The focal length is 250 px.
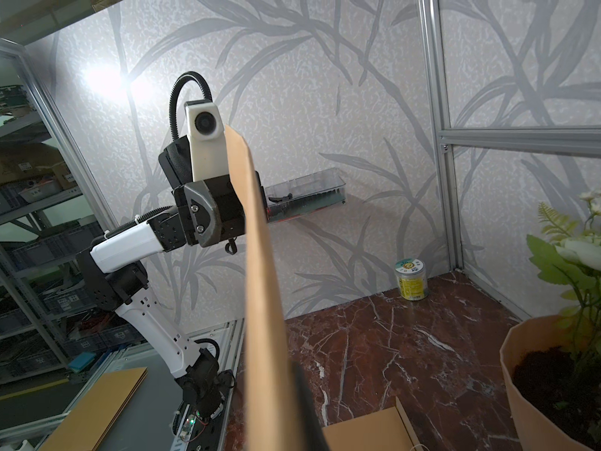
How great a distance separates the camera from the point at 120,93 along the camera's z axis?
669 mm

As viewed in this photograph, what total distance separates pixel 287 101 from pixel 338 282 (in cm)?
56.4

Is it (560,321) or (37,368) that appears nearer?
(560,321)

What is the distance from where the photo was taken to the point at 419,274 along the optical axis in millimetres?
730

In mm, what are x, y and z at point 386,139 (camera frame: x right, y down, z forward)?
(246, -230, 755)

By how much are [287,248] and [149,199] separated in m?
0.462

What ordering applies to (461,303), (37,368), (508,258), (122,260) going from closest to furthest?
(122,260)
(508,258)
(461,303)
(37,368)

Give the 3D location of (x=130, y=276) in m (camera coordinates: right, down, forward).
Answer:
(-0.328, 0.092, 0.466)

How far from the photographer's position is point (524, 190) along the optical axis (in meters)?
0.558

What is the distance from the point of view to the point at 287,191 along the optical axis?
2.500 ft

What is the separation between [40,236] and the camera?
1916 millimetres

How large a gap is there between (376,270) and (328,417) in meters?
0.466

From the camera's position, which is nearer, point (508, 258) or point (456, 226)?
point (508, 258)

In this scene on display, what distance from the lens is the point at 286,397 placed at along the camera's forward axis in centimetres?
7.1

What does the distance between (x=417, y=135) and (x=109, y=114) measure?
2.889ft

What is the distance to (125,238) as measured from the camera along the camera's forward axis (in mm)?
404

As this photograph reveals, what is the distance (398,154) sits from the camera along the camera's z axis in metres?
0.770

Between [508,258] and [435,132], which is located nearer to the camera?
[508,258]

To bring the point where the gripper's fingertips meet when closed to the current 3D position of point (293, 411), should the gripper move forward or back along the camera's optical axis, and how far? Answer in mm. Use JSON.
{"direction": "back", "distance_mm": 27}

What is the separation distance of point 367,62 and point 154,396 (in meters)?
1.047

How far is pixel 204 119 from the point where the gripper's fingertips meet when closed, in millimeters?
244

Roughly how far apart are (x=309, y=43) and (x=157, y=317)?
0.719m

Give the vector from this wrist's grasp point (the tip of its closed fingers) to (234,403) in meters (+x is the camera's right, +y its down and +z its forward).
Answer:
(-0.160, 0.361, 0.522)

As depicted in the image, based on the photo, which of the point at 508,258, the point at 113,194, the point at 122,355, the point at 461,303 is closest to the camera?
the point at 508,258

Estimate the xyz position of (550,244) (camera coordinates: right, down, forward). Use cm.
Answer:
(31.2, 2.3, 34.0)

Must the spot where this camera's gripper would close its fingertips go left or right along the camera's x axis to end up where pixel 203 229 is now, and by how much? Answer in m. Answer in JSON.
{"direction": "left", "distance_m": 0.099}

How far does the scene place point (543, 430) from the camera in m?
0.293
